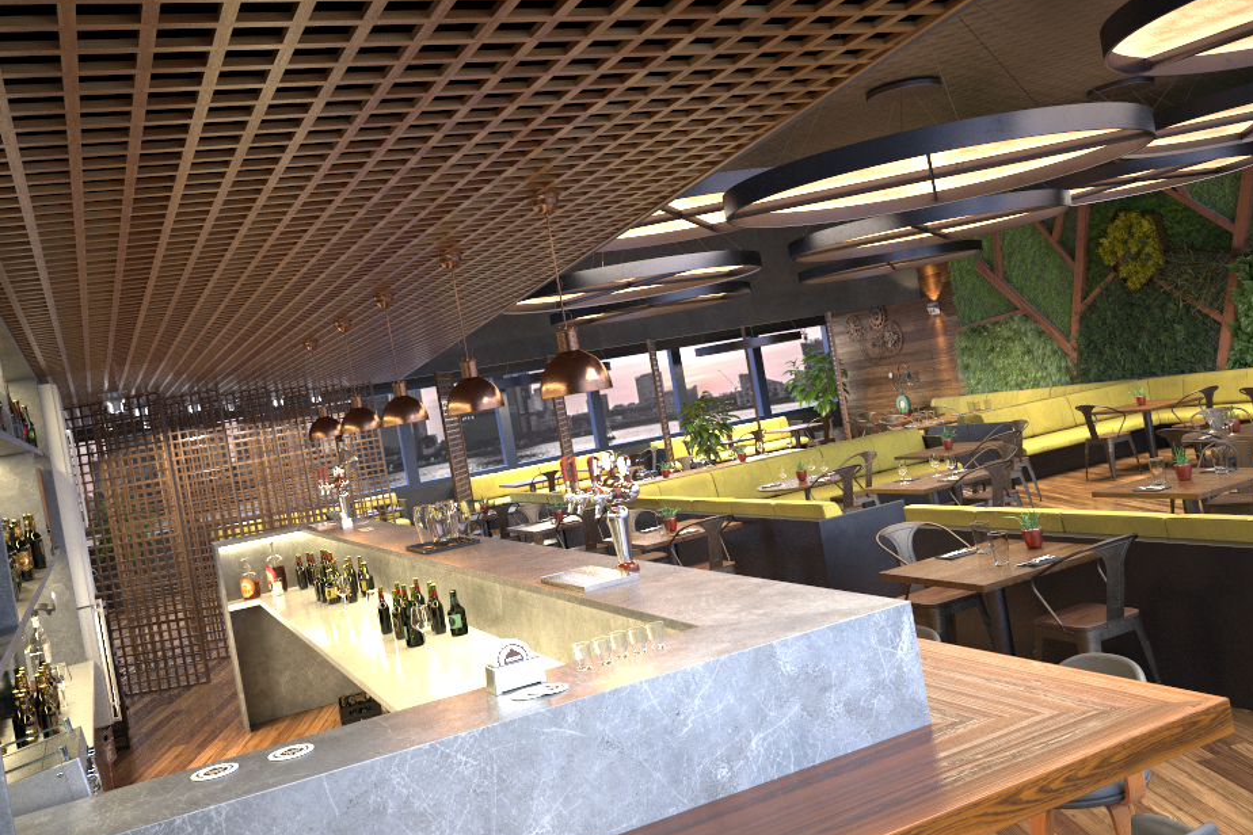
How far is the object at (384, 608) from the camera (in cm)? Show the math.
Opposite edges: (381, 587), (387, 634)
Actual size ≈ 25.5 cm
Size in the image = sqrt((387 - 381)^2 + (634 - 587)^2) = 47 px
Focal length ≈ 1200 px
Depth = focal length * actual size / size in the image = 1200 * 25.5 / 47 = 651.1 cm
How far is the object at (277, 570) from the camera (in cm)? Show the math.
Opposite edges: (273, 543), (283, 591)
Actual size ≈ 36.2 cm
Size in the image = sqrt((283 - 273)^2 + (591 - 543)^2) = 49 px
Depth = focal length * actual size / size in the image = 1200 * 36.2 / 49 = 886.5 cm
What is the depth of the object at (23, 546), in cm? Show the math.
Opposite edges: (22, 519), (27, 580)
Actual size ≈ 25.4 cm
Size in the image = sqrt((27 - 22)^2 + (580 - 519)^2) = 61 px
Depth = focal length * actual size / size in the image = 1200 * 25.4 / 61 = 499.7 cm
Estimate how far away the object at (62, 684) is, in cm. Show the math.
Opposite edges: (56, 665), (67, 706)
Actual size ≈ 21.3 cm
Size in the image = sqrt((67 - 56)^2 + (706 - 665)^2) = 42 px
Depth = focal length * actual size / size in the image = 1200 * 21.3 / 42 = 608.6 cm
